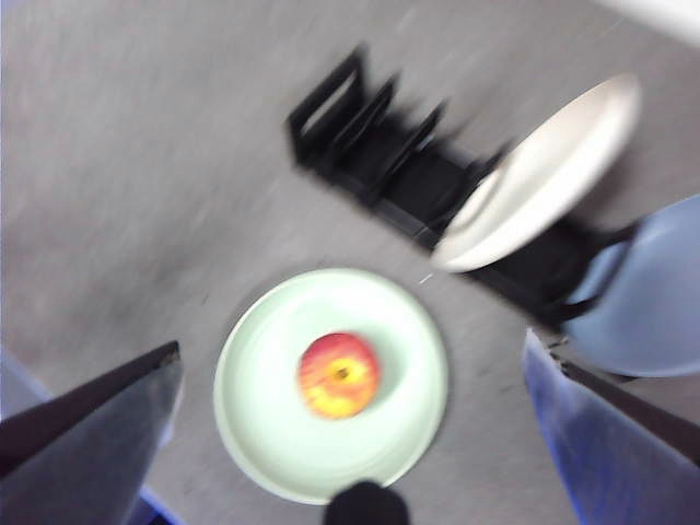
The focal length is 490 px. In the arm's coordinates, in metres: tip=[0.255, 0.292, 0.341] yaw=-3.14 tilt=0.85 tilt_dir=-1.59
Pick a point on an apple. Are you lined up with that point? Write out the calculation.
Apple: at (340, 375)
Spot straight below the gripper: (345, 466)
Gap right in the picture ≈ -0.006 m
Gap up in the picture ≈ 0.062 m
Picture right, in the arm's axes = (cos(yaw), sin(yaw)) = (cos(-3.14), sin(-3.14)) = (-1.000, -0.002)
Picture up, in the arm's axes = (-sin(yaw), cos(yaw)) = (0.002, -1.000)
Move = gap right × picture right + gap up × picture up = -0.006 × (-1.000, -0.002) + 0.062 × (0.002, -1.000) = (0.006, -0.062) m
New position = tip + move = (0.255, 0.292) + (0.006, -0.062) = (0.261, 0.230) m
Length of the move = √(0.006² + (-0.062)²) = 0.062 m
Lined up (within 0.02 m)? 0.062 ≥ 0.02, so no
